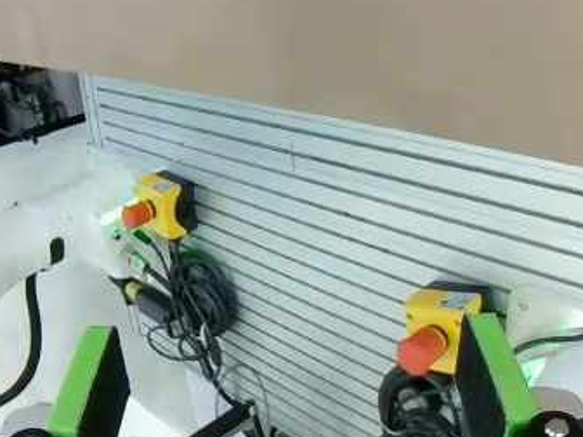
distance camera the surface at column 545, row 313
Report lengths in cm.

57.1 cm

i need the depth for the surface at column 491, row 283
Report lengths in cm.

61.0 cm

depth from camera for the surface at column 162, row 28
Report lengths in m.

0.604 m

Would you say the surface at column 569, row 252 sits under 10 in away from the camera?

no

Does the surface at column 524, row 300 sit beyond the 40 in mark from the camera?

no

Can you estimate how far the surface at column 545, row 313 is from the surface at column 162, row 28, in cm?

47.0 cm

